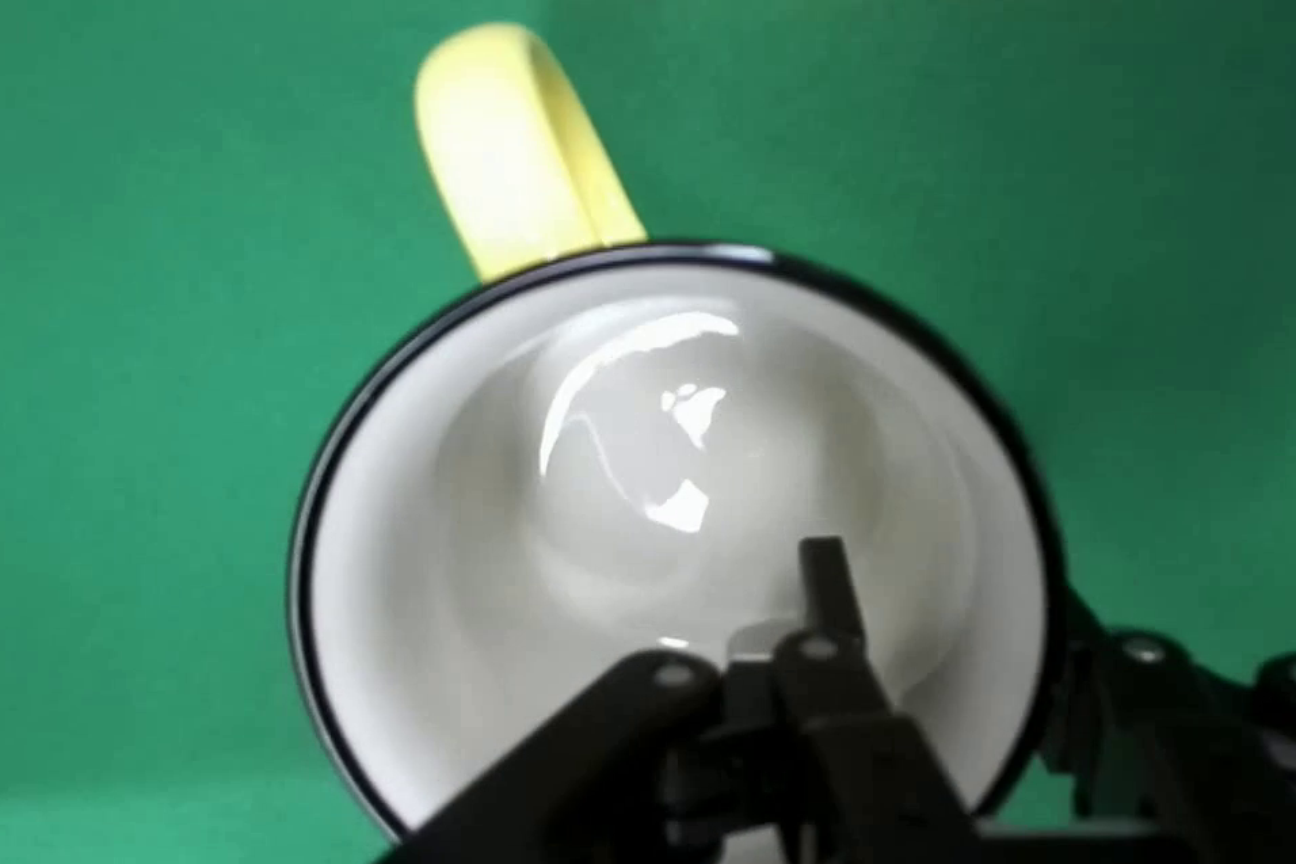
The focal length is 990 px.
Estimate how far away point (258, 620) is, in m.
0.22
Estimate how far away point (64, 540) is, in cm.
21.3
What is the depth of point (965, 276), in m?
0.20
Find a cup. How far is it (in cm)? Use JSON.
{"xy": [673, 404], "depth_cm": 19.1}
